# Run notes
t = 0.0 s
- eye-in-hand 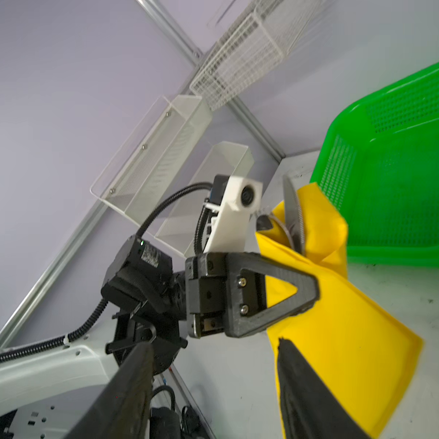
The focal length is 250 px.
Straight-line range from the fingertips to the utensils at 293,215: 137 mm.
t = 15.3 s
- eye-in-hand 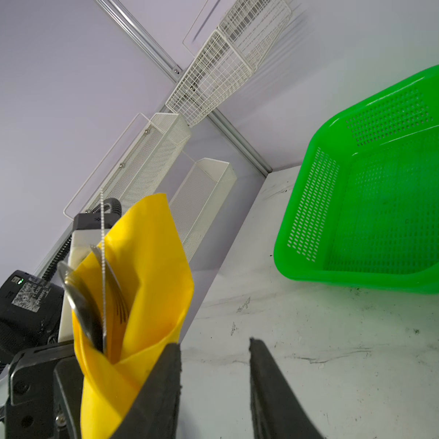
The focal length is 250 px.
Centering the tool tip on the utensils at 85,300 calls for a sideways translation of 54 mm to the left.
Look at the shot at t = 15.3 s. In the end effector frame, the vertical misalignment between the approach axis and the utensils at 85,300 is 6 mm up.
